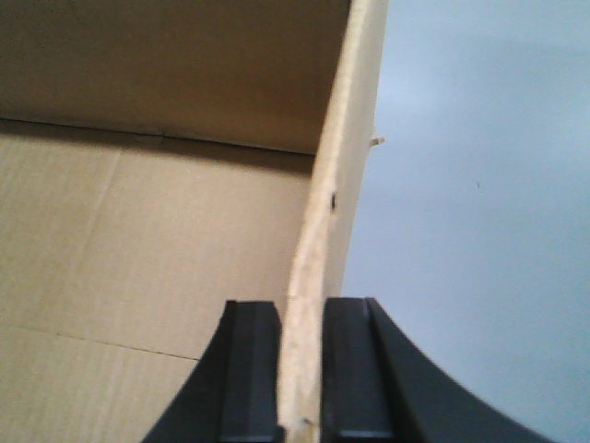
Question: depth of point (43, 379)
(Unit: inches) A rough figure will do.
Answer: around 11 inches

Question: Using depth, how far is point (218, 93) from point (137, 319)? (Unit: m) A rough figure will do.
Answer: around 0.15 meters

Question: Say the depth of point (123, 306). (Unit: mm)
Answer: around 298 millimeters

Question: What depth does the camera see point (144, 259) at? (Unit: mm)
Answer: around 312 millimeters

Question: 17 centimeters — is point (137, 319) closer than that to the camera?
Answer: no

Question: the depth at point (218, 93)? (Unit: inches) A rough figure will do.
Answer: around 11 inches

